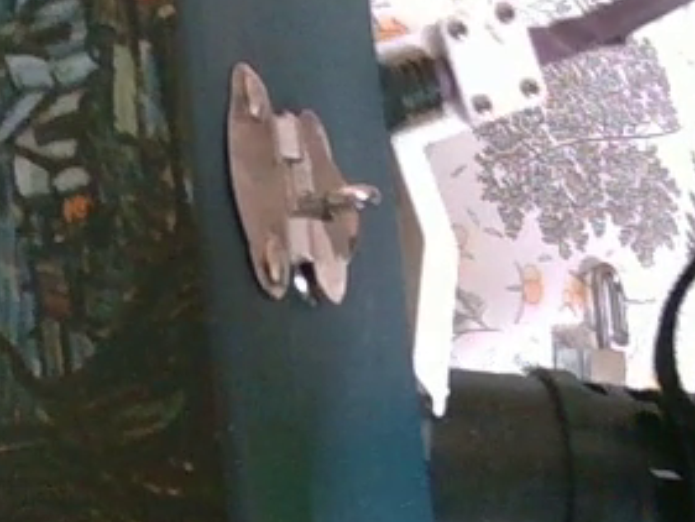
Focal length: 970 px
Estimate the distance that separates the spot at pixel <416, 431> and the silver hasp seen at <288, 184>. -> approximately 55 mm
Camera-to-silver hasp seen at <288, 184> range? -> approximately 110 mm
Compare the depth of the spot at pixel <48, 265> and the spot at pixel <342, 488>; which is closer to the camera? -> the spot at pixel <48, 265>
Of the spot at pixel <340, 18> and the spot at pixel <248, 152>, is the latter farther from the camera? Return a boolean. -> false
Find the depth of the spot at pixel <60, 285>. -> approximately 91 mm
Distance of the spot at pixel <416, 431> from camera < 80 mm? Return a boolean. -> false
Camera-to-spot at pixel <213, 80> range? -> approximately 95 mm
